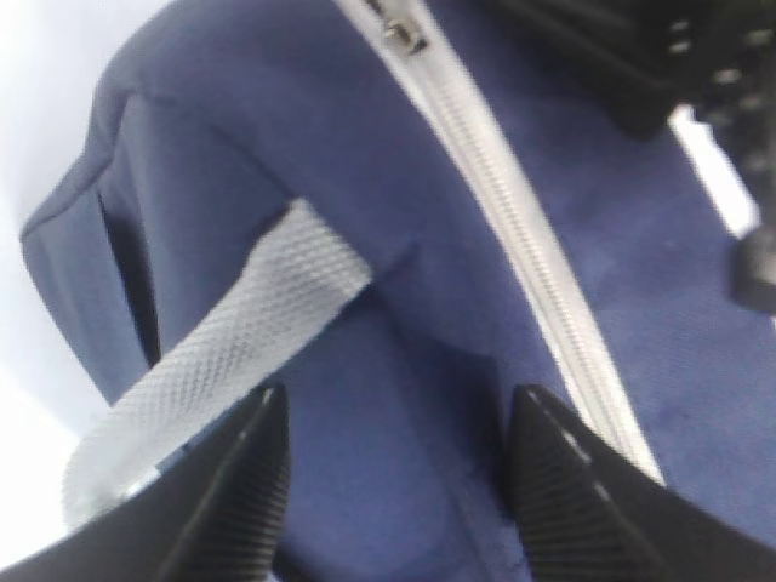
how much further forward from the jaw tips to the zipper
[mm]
23 millimeters
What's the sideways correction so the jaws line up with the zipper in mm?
right by 10 millimeters
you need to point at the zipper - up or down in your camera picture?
up
